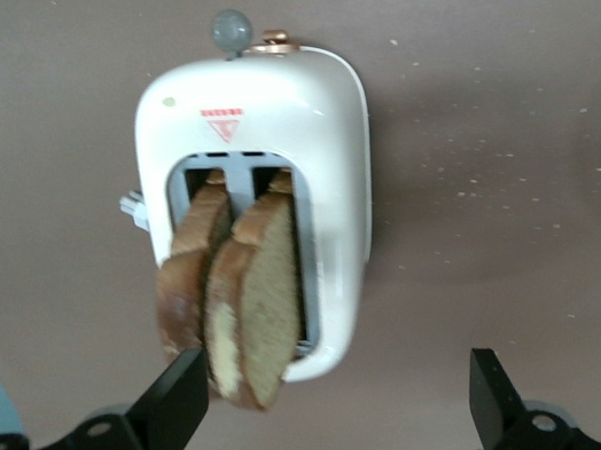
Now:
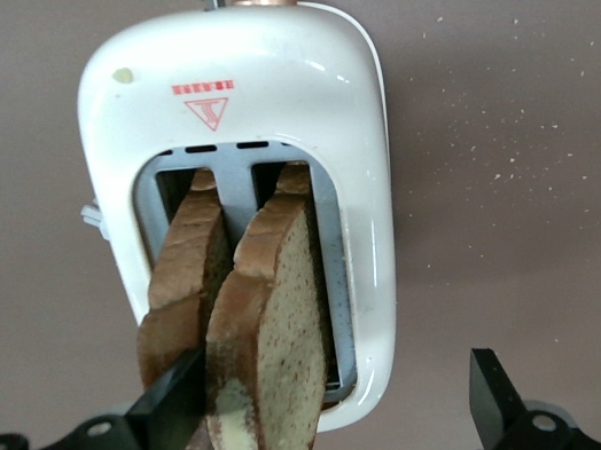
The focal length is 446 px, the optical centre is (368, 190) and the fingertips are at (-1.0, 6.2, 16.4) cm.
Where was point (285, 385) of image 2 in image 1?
[262, 321]
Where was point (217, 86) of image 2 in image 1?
[231, 112]
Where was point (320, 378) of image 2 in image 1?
[292, 333]
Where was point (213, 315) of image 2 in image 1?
[214, 263]
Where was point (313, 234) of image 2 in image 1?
[294, 223]
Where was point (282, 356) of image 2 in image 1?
[260, 300]
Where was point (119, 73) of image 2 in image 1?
[166, 100]
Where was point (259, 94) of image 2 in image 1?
[260, 119]
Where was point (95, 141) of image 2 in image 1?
[145, 145]
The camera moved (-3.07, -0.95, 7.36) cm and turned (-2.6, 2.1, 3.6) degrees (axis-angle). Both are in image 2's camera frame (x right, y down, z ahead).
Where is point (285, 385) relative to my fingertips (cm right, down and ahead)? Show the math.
In image 1: (262, 321)
Lens distortion: small
Corrected for the turn = (262, 321) rotated by (2.6, -2.1, -3.6) degrees = (254, 307)
Parallax in y = 307 - 385 = -78 px
Pixels from centre = 307 - 190 = 117 px
Depth = (focal length * move down - pixels from centre * move ahead) / parallax = (446 * (-0.95) - 117 * 7.36) / (-78) = (-423.7 - 861.12) / (-78) = -1284.82 / (-78) = 16.5 cm
Right of the camera = (x - centre x) * depth / focal length = (285 - 368) * 16.5 / 446 = -3.1 cm
Down from the camera = (y - centre y) * depth / focal length = (385 - 190) * 16.5 / 446 = 7.2 cm
From the fingertips = (right, down, depth) - fingertips = (-3.1, 7.2, 16.5) - (-1.0, 6.2, 16.4) = (-2.1, 1.0, 0.1) cm
Would the fingertips close on that exact spot? maybe
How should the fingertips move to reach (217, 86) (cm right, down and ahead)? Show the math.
In image 1: (231, 112)
Lens distortion: small, but the shift is too small to rely on once the turn is undone
Depth ~ 17.2 cm
Right of the camera = (x - centre x) * depth / focal length = (217 - 368) * 17.2 / 446 = -5.8 cm
Down from the camera = (y - centre y) * depth / focal length = (86 - 190) * 17.2 / 446 = -4.0 cm
From the fingertips = (right, down, depth) - fingertips = (-5.8, -4.0, 17.2) - (-1.0, 6.2, 16.4) = (-4.8, -10.2, 0.8) cm
Would the fingertips close on that exact spot? no
